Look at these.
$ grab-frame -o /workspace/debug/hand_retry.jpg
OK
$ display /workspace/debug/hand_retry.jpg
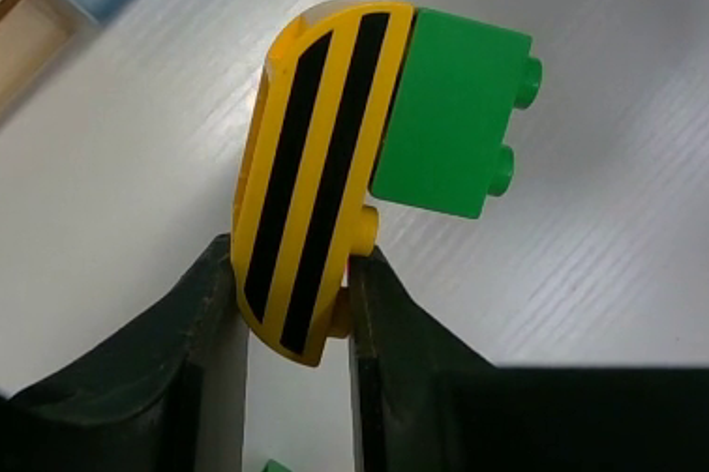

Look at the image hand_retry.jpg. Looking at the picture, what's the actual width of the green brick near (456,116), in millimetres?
about 19 mm
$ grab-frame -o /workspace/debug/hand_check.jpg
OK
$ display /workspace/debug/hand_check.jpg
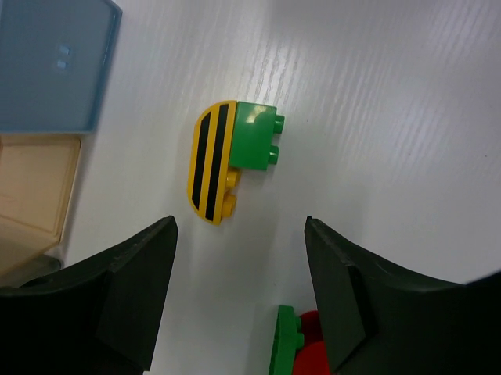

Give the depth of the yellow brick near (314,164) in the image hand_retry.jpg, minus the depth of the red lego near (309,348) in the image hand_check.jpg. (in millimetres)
-49 mm
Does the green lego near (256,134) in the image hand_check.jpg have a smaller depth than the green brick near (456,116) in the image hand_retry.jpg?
no
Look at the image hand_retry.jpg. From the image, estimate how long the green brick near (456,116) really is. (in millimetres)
about 31 mm
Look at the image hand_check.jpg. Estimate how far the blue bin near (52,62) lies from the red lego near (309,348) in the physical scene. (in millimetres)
about 190 mm
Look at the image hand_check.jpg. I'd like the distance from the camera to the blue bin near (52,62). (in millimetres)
about 135 mm
